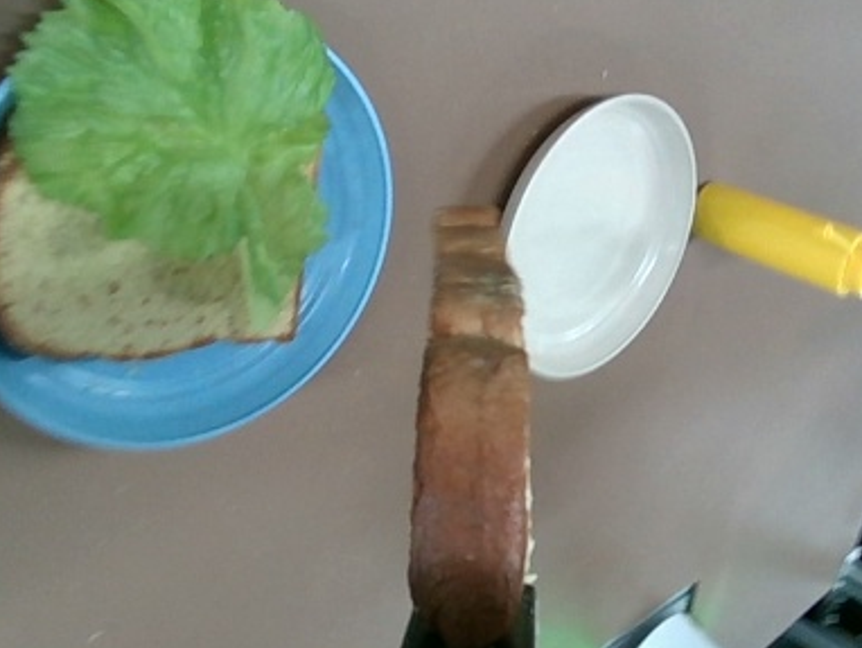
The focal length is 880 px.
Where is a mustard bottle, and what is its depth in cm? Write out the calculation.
Position in the image: (829, 254)
Endpoints: (796, 276), (816, 216)
Size in pixels = sqrt((816 - 796)**2 + (276 - 216)**2) = 63 px
True size ~ 4.9 cm
Depth = focal length * true size / size in pixels = 880 * 4.9 / 63 = 68.4 cm
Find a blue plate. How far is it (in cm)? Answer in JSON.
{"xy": [188, 396], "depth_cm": 41.9}
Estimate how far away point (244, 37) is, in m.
0.346
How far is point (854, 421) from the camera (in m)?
1.339
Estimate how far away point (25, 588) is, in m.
0.408
